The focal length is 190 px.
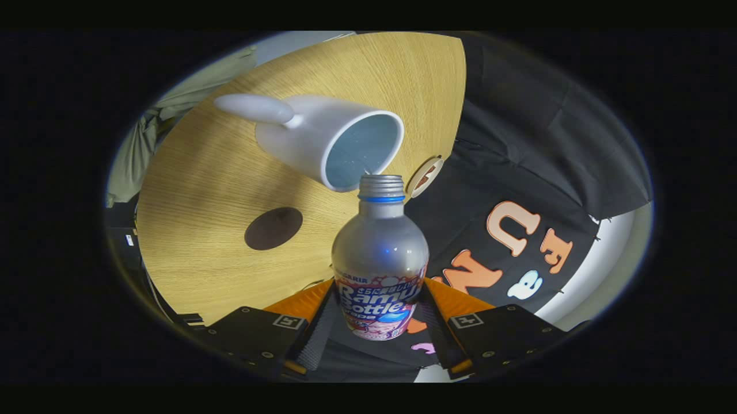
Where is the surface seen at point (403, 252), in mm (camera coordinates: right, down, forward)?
(17, 27, 101)

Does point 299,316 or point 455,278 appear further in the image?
point 455,278

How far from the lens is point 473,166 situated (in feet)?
2.523

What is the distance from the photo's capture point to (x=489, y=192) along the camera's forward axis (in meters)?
0.736

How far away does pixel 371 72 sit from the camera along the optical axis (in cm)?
15.3

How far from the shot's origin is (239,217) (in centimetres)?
16.1

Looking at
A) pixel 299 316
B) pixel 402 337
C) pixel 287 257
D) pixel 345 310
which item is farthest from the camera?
pixel 402 337

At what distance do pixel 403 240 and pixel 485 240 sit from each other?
0.794m

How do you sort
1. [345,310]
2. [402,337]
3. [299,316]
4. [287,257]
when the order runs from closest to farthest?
[299,316]
[345,310]
[287,257]
[402,337]

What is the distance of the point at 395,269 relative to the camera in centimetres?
9.9

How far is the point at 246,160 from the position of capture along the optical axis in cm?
12.9

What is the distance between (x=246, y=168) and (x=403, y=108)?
24.2 cm

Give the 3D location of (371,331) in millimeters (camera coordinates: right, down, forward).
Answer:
(-2, 112, 118)

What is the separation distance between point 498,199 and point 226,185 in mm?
930

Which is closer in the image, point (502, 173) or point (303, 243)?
point (303, 243)

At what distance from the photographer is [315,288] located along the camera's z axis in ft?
0.393

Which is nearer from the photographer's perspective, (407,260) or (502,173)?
(407,260)

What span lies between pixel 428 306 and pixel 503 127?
81.2 cm

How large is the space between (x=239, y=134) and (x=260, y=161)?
0.041 meters

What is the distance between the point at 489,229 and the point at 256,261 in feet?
2.788

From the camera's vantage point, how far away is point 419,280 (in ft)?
0.370

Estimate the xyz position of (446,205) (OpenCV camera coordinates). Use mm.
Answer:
(322, -25, 779)

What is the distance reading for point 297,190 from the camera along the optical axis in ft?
0.701
